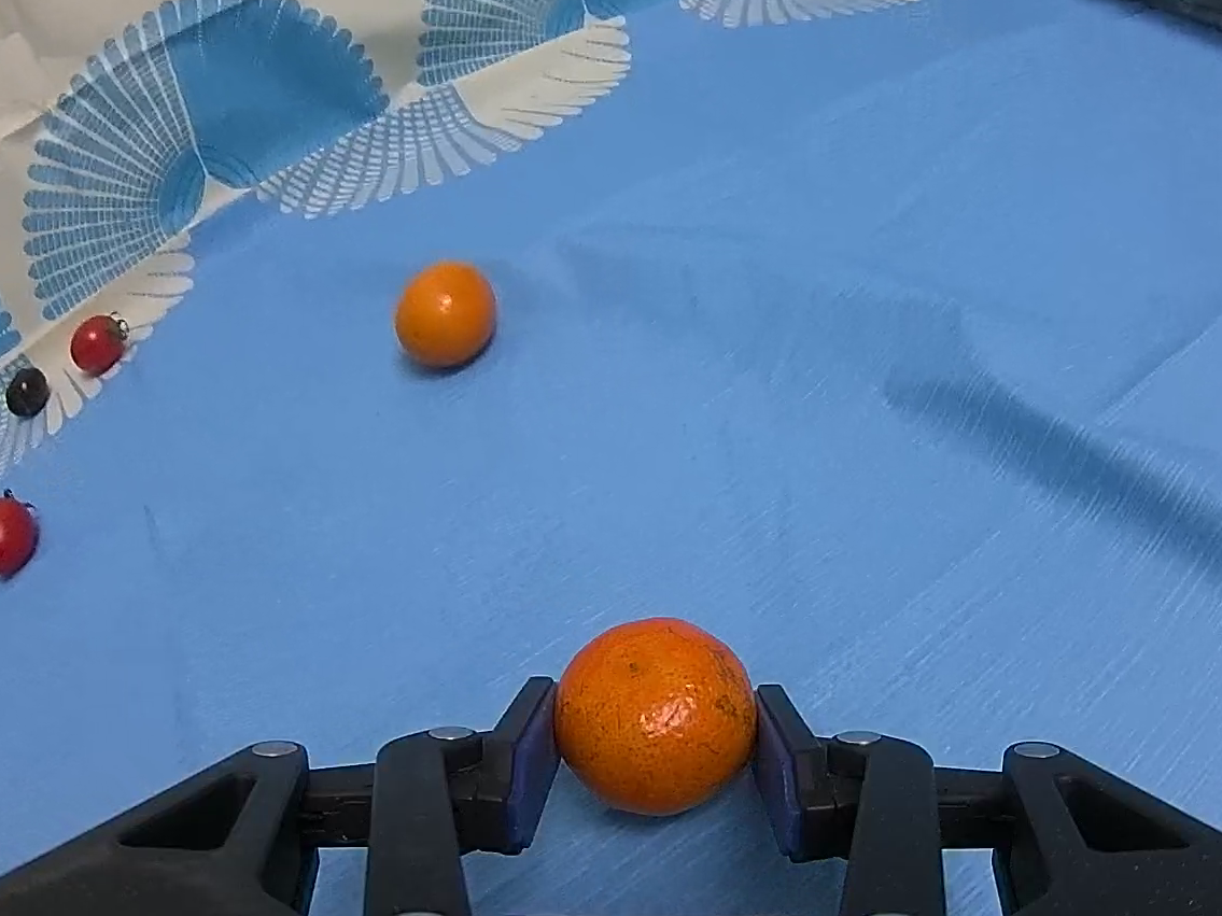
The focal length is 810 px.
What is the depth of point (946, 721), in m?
0.157
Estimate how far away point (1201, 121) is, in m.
0.307
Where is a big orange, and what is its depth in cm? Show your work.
Position in the image: (655, 701)
Endpoints: (584, 782), (726, 646)
Size in the image = sqrt((726 - 584)^2 + (782 - 646)^2) = 197 px
Physical size ≈ 3.3 cm
Depth = focal length * physical size / size in the image = 810 * 3.3 / 197 = 13.6 cm
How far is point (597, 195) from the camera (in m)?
0.336
